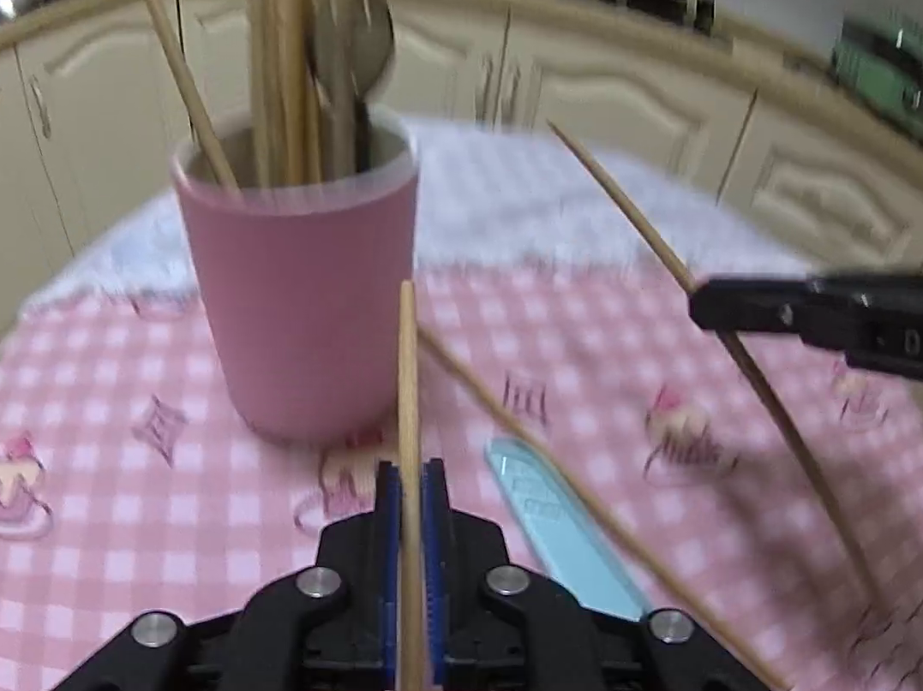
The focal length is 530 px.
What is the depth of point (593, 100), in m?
0.737
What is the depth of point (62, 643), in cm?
13.6
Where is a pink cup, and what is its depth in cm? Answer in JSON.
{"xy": [302, 272], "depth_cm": 14.9}
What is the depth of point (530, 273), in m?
0.293
